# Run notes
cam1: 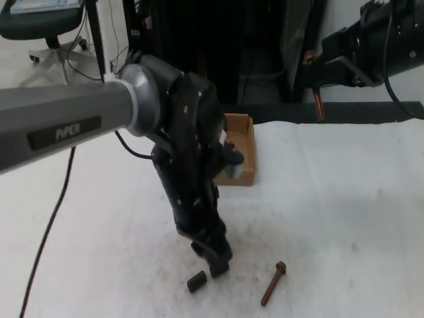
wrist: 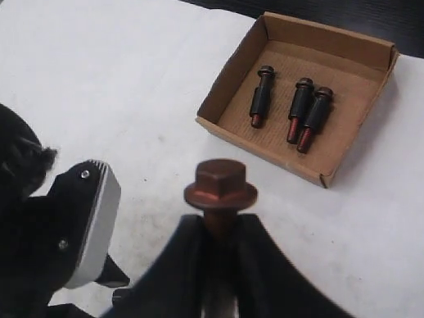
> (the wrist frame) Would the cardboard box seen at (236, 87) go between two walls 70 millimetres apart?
no
